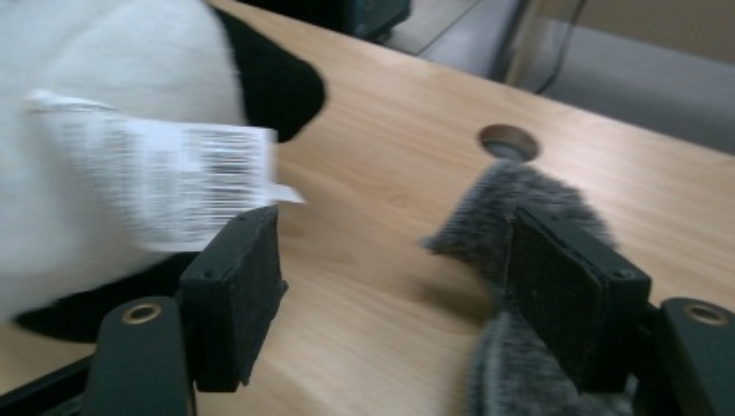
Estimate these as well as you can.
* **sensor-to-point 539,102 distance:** 14.0 inches
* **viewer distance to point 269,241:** 3.7 inches
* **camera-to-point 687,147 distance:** 12.6 inches
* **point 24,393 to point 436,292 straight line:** 7.2 inches
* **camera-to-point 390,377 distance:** 7.3 inches
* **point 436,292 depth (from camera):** 8.6 inches
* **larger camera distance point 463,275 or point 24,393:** Point 463,275
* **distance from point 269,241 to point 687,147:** 14.5 inches
